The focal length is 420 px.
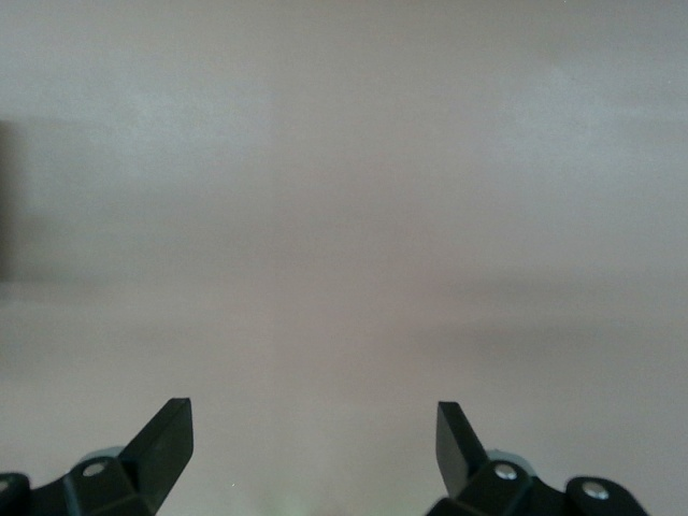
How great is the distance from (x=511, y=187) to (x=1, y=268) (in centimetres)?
70.6

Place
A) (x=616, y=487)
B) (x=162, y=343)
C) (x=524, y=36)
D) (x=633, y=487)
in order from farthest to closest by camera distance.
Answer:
1. (x=633, y=487)
2. (x=162, y=343)
3. (x=524, y=36)
4. (x=616, y=487)

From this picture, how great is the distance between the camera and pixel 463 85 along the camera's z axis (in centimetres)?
53.3

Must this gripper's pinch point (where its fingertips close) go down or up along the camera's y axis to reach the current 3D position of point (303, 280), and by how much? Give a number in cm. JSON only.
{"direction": "up", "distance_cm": 3.2}

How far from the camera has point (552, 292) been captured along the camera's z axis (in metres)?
0.580

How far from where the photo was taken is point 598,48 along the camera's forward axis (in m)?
0.526

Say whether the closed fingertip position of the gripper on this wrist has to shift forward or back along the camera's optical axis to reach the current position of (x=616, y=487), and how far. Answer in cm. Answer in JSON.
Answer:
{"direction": "back", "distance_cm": 6.6}

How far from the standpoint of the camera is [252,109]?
0.537m

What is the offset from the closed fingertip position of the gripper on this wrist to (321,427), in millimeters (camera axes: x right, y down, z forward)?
(-26, 188, 449)

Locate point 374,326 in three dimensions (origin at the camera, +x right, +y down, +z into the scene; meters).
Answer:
(0.039, 0.094, 0.587)

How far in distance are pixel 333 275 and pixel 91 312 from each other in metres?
0.346

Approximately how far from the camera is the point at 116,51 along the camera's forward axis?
524mm

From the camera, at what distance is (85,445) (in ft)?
2.022

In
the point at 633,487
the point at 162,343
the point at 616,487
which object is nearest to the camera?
the point at 616,487

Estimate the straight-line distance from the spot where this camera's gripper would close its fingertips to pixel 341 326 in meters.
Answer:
0.425

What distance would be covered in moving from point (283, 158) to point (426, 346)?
327mm

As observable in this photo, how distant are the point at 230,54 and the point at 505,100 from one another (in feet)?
1.175

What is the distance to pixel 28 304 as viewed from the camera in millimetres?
579

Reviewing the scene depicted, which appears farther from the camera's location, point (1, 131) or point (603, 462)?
point (603, 462)

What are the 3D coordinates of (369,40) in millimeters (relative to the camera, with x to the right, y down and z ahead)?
(28, -277, 523)

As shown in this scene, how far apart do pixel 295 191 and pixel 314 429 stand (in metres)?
0.347

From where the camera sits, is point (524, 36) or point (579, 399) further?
point (579, 399)

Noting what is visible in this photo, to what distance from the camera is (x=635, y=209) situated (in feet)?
1.840

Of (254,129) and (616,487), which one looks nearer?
(616,487)

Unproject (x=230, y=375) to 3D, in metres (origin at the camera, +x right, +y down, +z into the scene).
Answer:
(-0.168, 0.168, 0.599)

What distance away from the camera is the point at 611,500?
92 millimetres

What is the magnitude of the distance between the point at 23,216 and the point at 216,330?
0.302m
